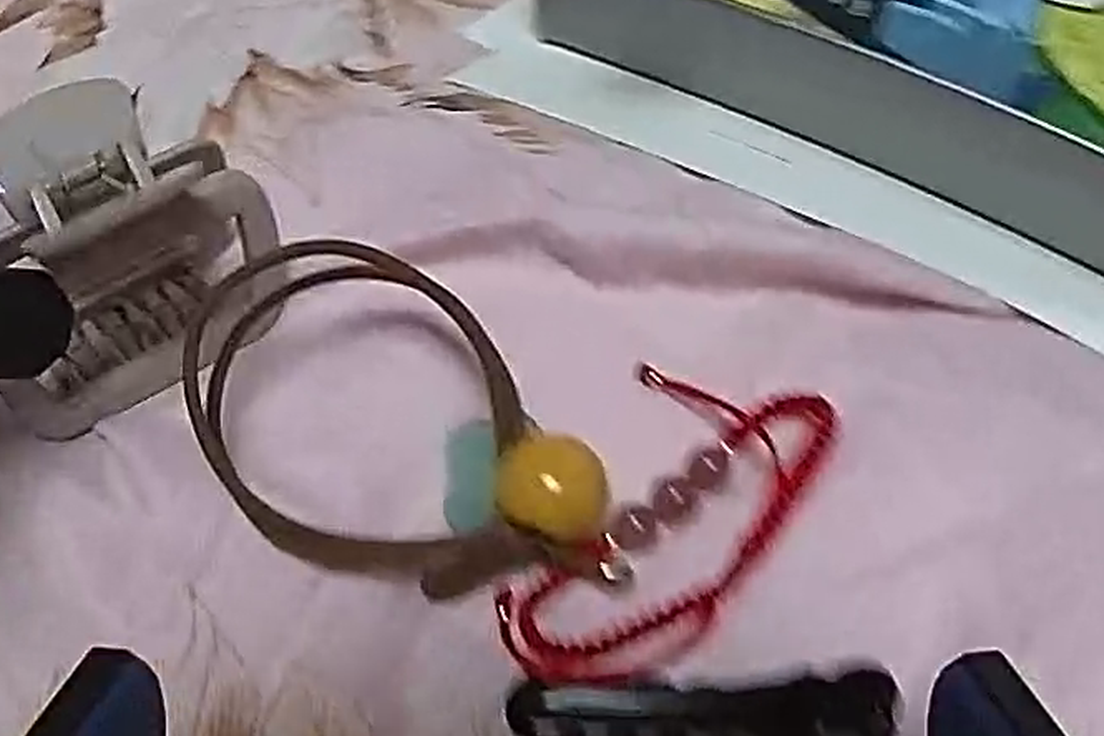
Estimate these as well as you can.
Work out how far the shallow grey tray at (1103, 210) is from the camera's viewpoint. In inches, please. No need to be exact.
7 in or so.

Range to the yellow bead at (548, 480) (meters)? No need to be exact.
Maybe 0.16 m.

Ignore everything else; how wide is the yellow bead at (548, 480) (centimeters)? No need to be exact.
Something like 2 cm.

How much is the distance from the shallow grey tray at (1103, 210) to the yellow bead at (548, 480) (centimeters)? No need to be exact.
13 cm

